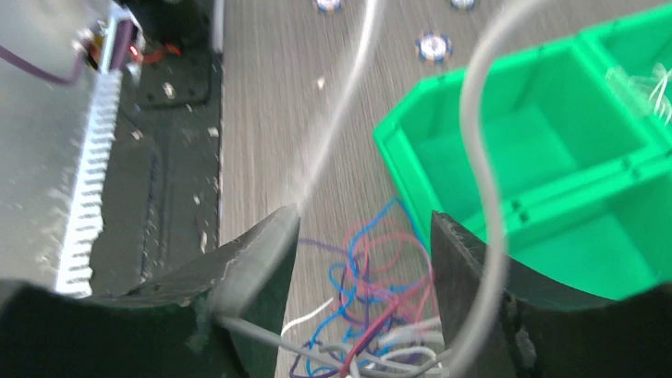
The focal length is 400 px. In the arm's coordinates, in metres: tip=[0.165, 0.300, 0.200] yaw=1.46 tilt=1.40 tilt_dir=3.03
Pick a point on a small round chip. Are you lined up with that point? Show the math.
Small round chip: pixel (434, 45)
Going straight down, the gripper lands at: (362, 311)
Offset right in the picture ≈ 0.074 m
Offset up in the picture ≈ 0.270 m
Picture right, in the arm's axes = (cos(yaw), sin(yaw)) = (cos(1.46), sin(1.46)) = (0.111, 0.994)
Picture up, in the arm's axes = (-sin(yaw), cos(yaw)) = (-0.994, 0.111)
Move = offset right × picture right + offset up × picture up = 0.074 × (0.111, 0.994) + 0.270 × (-0.994, 0.111) = (-0.260, 0.104) m
Target = tip + move = (0.165, 0.300) + (-0.260, 0.104) = (-0.095, 0.404) m
Distance to move = √((-0.260)² + 0.104²) = 0.280 m
Lined up (within 0.02 m)? 0.280 ≥ 0.02, so no
